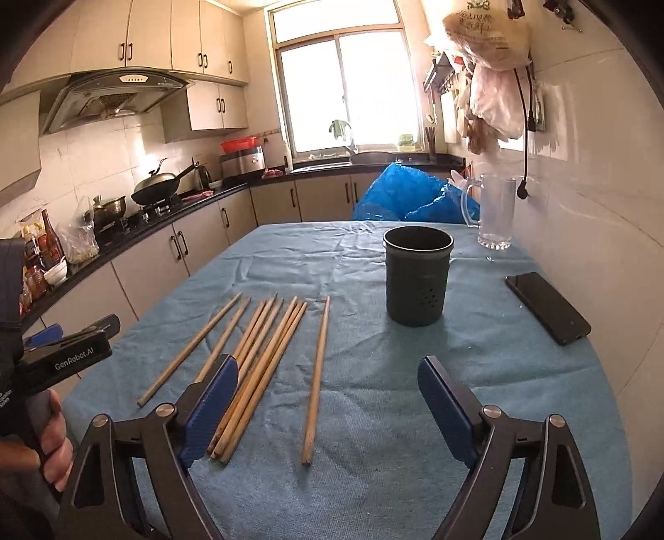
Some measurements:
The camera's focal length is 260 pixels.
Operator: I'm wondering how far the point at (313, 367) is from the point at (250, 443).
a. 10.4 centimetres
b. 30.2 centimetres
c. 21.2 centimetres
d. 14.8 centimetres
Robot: a.
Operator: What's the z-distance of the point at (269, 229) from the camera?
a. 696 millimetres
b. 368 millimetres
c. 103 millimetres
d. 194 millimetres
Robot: a.
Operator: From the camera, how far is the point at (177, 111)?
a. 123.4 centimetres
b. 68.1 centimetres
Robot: a.
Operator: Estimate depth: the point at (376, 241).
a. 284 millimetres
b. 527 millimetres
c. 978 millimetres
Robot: b.
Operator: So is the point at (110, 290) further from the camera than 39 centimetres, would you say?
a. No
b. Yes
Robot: b.
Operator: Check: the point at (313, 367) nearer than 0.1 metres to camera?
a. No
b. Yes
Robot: a.
